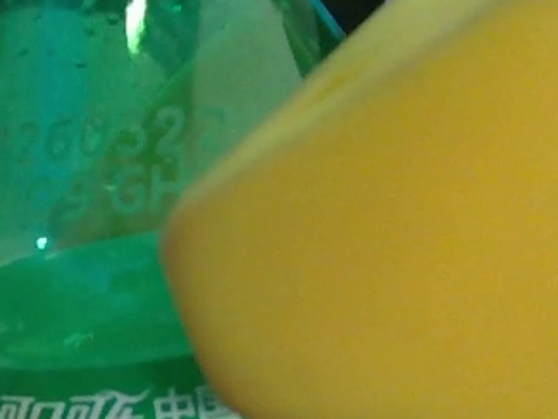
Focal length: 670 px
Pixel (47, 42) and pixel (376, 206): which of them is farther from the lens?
pixel (47, 42)
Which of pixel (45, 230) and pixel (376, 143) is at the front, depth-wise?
pixel (376, 143)
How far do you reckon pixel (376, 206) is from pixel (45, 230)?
0.032 metres
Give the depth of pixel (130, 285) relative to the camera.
0.052 metres
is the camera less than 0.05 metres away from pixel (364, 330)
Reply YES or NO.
YES
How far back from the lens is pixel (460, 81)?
0.032 metres
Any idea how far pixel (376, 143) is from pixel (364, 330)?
0.010 metres
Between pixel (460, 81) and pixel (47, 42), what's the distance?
0.041 metres
